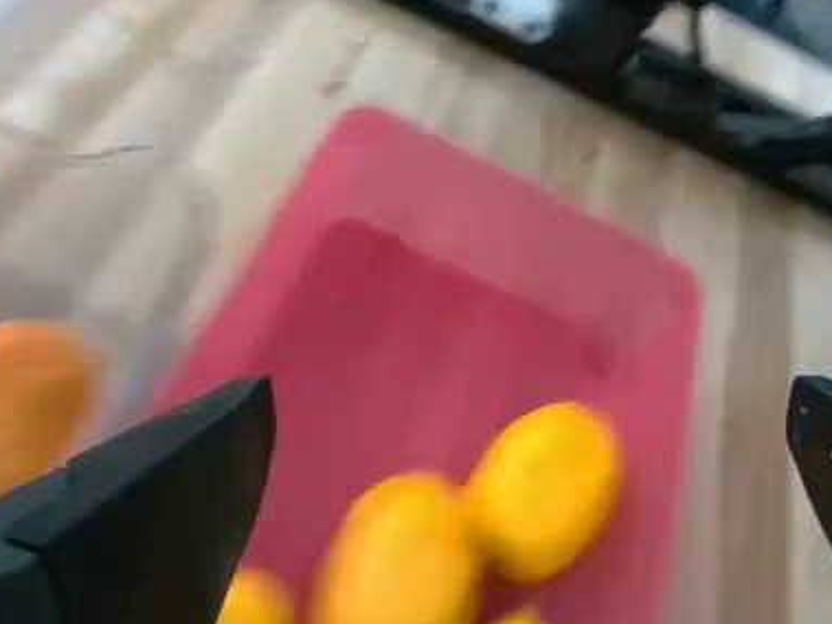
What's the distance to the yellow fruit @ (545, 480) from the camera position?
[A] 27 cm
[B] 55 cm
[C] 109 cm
[A] 27 cm
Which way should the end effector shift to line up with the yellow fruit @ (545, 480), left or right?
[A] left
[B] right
[B] right
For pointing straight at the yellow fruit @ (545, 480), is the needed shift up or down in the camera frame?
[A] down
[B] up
[A] down
